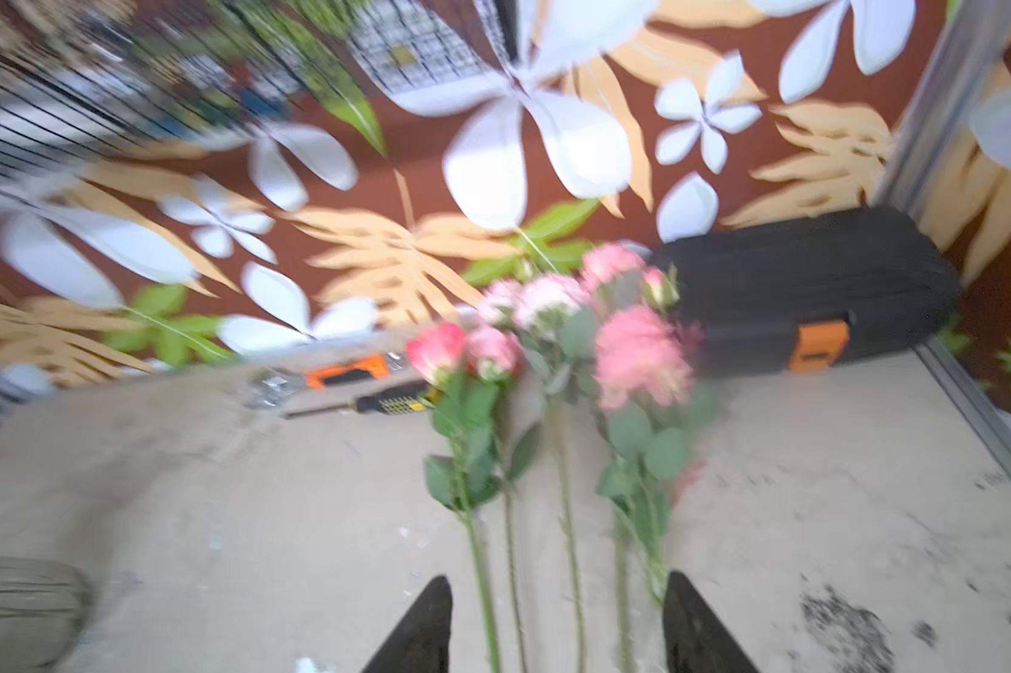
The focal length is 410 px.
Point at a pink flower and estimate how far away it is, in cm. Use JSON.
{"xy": [640, 351], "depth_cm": 31.9}
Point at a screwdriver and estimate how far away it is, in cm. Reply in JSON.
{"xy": [402, 399], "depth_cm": 42.1}
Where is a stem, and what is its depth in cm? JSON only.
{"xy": [555, 406], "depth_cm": 41.0}
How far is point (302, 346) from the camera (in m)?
0.556
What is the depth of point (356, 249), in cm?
46.7
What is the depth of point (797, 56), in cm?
35.2
